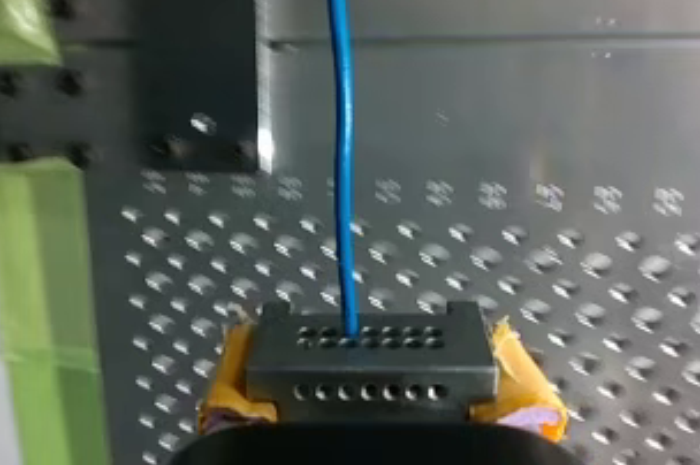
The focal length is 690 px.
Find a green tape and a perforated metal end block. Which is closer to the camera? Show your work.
Green tape: at (33, 192), depth ≈ 30.3 cm
Perforated metal end block: at (406, 374), depth ≈ 11.0 cm
Depths: 11.0 < 30.3
Closer to the camera: perforated metal end block
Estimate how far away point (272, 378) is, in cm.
11.2
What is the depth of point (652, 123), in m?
0.238
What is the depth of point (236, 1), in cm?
25.6
